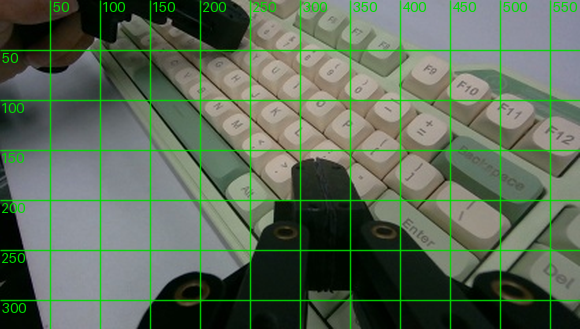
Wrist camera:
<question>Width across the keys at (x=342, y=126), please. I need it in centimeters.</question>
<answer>1.7</answer>
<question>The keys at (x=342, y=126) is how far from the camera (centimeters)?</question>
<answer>14.1</answer>
